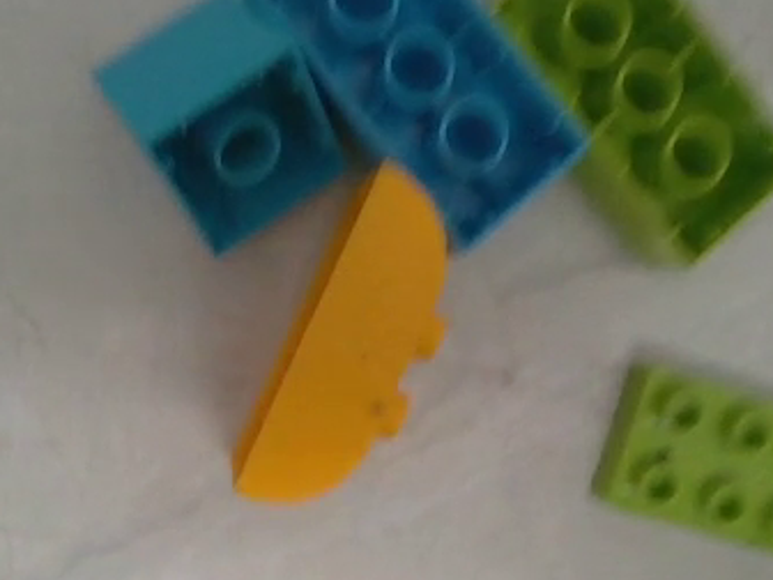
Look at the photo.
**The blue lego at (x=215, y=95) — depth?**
15.4 cm, roughly.

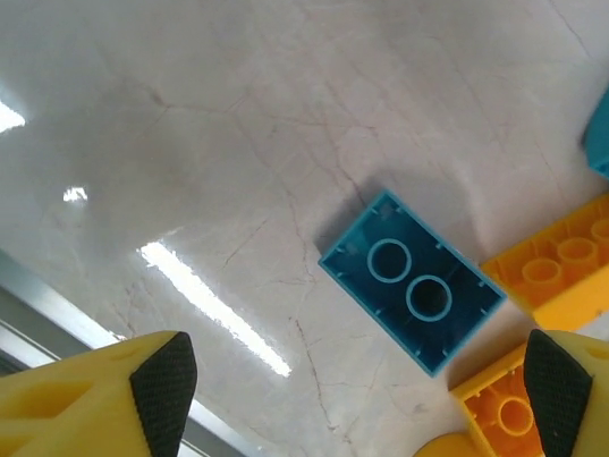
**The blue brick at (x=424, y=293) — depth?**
13.4 cm, roughly.

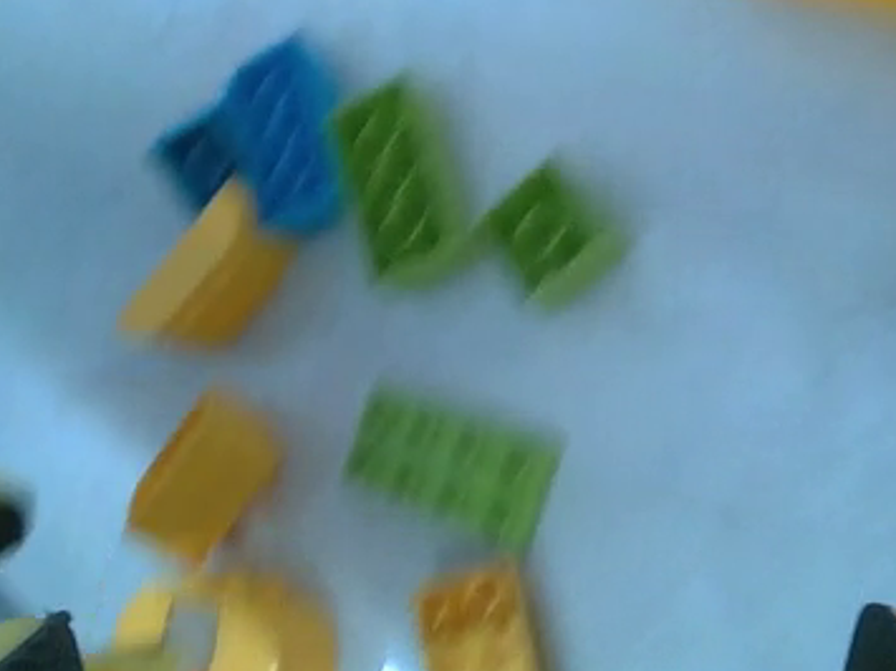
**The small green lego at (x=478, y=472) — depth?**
29.0 cm, roughly.

